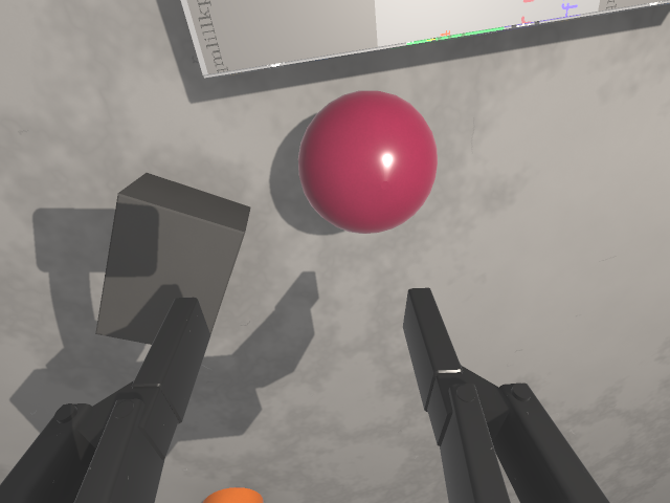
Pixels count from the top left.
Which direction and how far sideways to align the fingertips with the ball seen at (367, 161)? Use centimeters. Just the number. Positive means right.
+2.6

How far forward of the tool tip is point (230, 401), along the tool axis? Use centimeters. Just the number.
6.0

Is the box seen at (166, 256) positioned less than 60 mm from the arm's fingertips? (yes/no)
No.

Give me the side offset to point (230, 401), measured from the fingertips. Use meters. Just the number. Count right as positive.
-0.071

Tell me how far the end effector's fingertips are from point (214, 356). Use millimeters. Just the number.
152

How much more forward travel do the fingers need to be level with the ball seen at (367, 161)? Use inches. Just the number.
1.4

